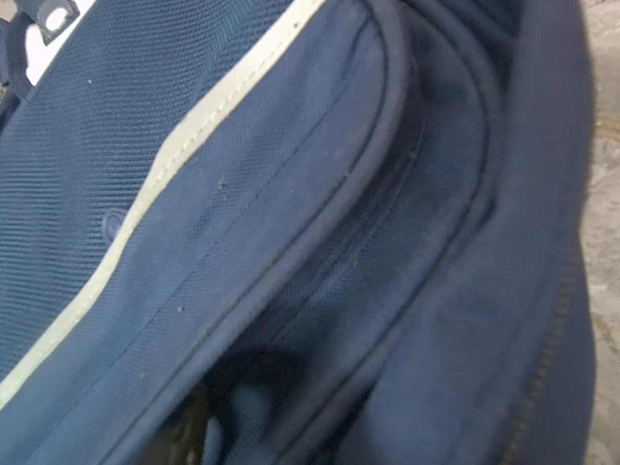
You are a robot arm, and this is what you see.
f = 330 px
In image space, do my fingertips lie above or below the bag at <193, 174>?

Below.

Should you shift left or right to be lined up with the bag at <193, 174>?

Left.

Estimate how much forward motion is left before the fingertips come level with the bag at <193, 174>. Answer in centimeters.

~3 cm.

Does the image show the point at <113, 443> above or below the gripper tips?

Below.

